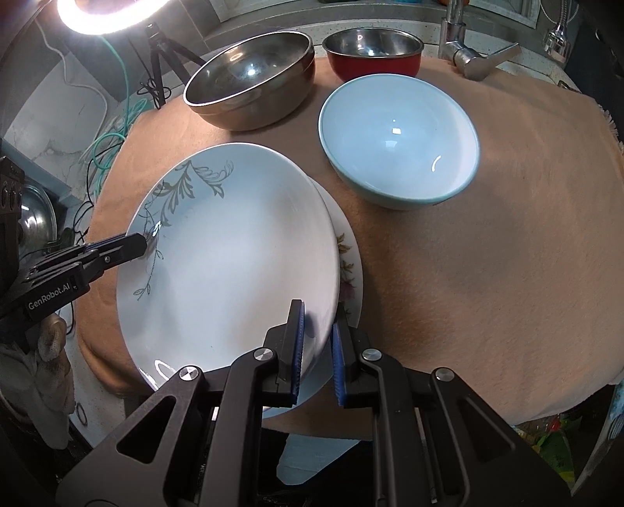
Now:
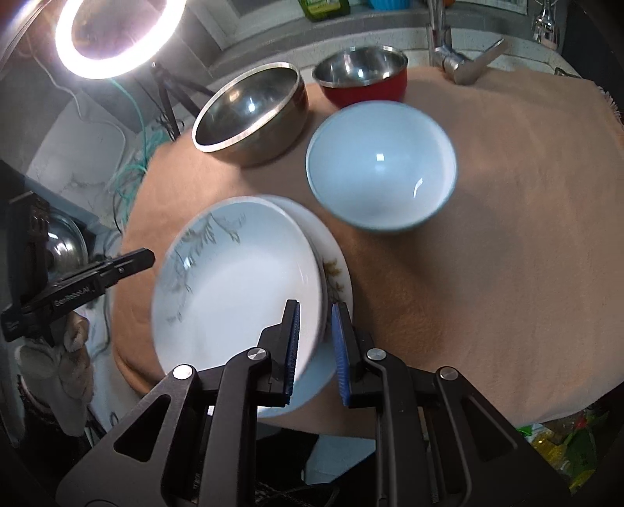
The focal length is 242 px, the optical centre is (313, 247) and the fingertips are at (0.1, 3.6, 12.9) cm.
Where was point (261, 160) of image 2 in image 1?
[254, 127]
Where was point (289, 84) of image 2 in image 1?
[296, 51]
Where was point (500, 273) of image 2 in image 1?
[508, 263]
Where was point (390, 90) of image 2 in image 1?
[403, 70]
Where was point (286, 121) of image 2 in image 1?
[289, 87]
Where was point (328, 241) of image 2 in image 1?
[334, 212]
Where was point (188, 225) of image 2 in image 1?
[163, 177]
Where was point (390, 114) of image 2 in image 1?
[409, 87]
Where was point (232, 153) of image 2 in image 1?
[225, 113]
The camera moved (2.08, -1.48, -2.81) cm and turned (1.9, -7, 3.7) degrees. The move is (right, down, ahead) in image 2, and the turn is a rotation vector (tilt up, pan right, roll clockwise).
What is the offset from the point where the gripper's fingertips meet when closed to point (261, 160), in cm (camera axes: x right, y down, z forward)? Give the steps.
Match in image 1: (254, 127)
Lens distortion: too large to triangulate
Estimated depth ≈ 24.8 cm
Right of the camera ≈ -5.7 cm
Down from the camera ≈ -9.4 cm
From the fingertips = (right, down, depth) − fingertips = (-5.7, -9.4, 24.8) − (0.1, 3.6, 12.9) = (-5.8, -13.0, 11.9) cm
Would the fingertips close on that exact spot? no
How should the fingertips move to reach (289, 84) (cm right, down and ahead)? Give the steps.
Match in image 1: (296, 51)
Lens distortion: too large to triangulate
Estimated depth ≈ 23.2 cm
Right of the camera ≈ -2.8 cm
Down from the camera ≈ -18.9 cm
From the fingertips = (right, down, depth) − fingertips = (-2.8, -18.9, 23.2) − (0.1, 3.6, 12.9) = (-2.9, -22.5, 10.3) cm
Would the fingertips close on that exact spot? no
